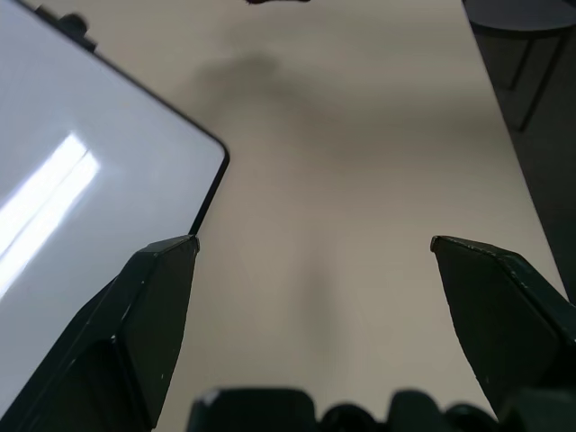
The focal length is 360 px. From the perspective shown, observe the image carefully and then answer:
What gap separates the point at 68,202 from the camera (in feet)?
0.573

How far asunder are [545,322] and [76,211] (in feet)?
0.621

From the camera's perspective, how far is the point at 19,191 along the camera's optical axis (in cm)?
16.4

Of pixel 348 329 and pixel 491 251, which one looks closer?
pixel 491 251

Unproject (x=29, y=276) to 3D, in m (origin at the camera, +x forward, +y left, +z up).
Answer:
(0.151, 0.112, -0.026)

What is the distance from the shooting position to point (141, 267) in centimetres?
7.1

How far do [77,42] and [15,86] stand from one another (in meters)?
0.054

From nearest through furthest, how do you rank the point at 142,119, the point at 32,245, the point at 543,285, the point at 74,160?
the point at 543,285 → the point at 32,245 → the point at 74,160 → the point at 142,119

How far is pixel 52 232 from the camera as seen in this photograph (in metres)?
0.164

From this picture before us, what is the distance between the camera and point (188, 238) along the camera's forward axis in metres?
0.098

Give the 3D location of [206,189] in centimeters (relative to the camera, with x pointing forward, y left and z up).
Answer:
(22.6, 5.2, 1.7)

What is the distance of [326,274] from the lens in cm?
19.7

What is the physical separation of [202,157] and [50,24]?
118 mm

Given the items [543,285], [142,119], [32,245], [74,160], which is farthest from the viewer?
[142,119]

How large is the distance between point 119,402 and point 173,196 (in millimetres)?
159

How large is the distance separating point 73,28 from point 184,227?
14.8 centimetres

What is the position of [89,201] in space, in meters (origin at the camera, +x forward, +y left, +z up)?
(0.180, 0.102, 0.008)

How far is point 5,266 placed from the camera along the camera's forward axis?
5.83 inches

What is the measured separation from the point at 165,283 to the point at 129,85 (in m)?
0.197

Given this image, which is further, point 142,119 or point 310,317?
point 142,119

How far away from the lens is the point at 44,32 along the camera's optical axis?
0.683 feet

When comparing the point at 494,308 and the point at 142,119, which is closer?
the point at 494,308

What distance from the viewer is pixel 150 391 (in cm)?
6.7
